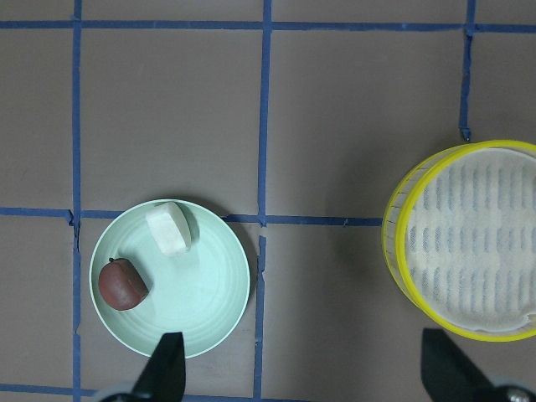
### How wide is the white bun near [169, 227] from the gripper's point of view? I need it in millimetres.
45

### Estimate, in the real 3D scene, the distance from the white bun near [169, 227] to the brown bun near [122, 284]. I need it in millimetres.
90

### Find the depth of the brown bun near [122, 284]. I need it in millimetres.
470

